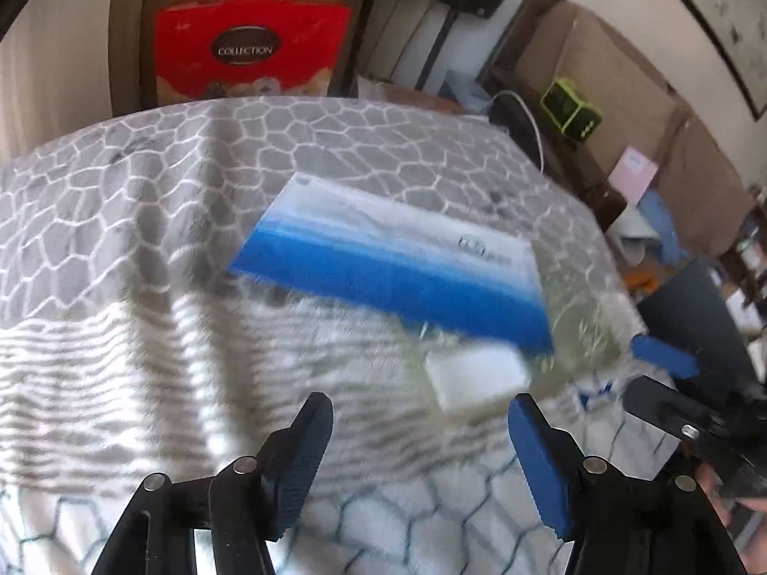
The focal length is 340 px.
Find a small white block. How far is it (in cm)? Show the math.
Pixel: (476, 379)
Opposite edges: (470, 343), (486, 407)
Apparent size = √((486 - 470)² + (407 - 343)²) = 66 px
Physical size ≈ 3.4 cm
Depth = focal length · physical size / apparent size = 340 · 3.4 / 66 = 17.5 cm
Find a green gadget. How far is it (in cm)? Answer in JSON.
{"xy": [572, 109], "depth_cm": 49.5}
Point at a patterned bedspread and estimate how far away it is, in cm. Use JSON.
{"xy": [151, 301], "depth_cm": 11.9}
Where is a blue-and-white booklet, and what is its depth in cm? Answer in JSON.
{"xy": [392, 260], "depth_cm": 17.9}
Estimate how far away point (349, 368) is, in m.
0.143
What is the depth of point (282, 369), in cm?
13.2
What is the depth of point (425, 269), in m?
0.184
